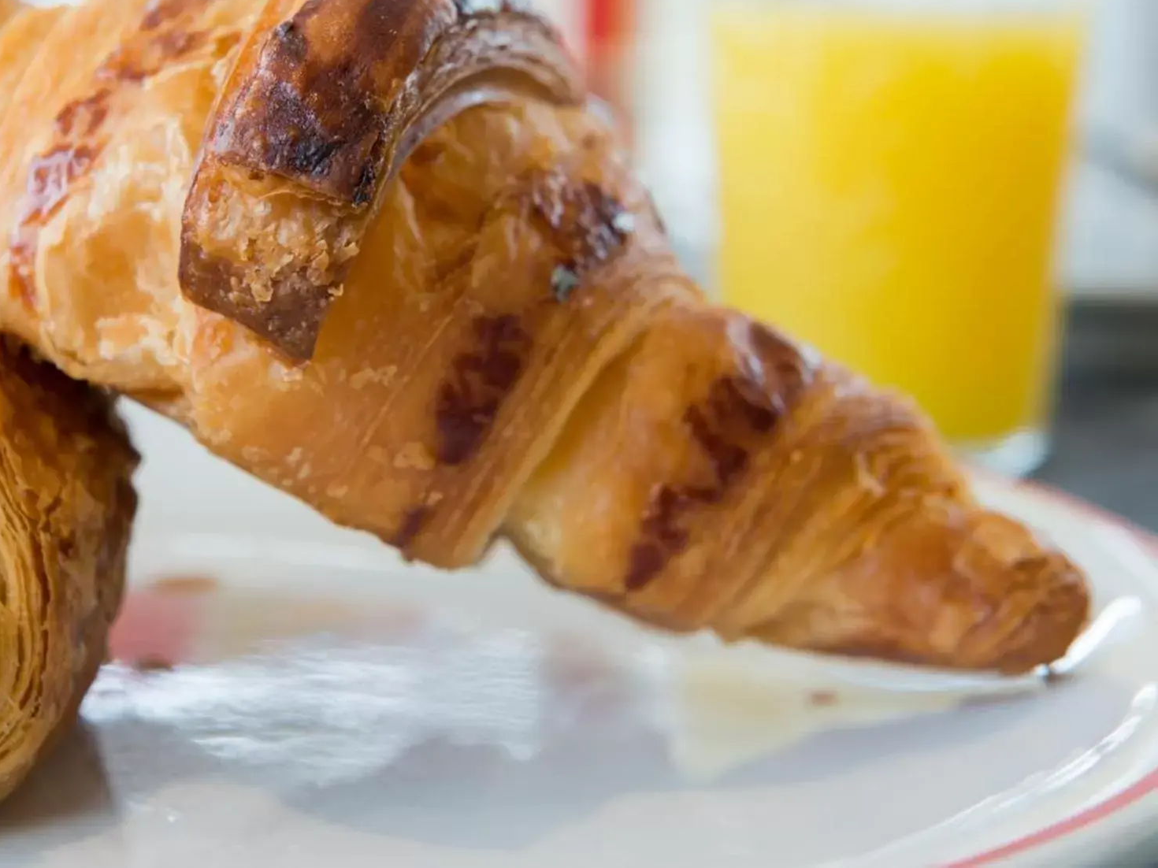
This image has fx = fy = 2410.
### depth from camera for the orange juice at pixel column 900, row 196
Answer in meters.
Roughly 0.408 m from the viewpoint.

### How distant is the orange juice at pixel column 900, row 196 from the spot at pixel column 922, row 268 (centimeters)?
They're about 1.3 cm apart.

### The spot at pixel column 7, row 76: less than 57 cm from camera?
yes

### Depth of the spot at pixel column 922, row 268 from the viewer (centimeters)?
About 41.0 cm from the camera.

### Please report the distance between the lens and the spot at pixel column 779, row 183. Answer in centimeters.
42.4 cm.

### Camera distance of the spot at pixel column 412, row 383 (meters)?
I'd say 0.250 m.

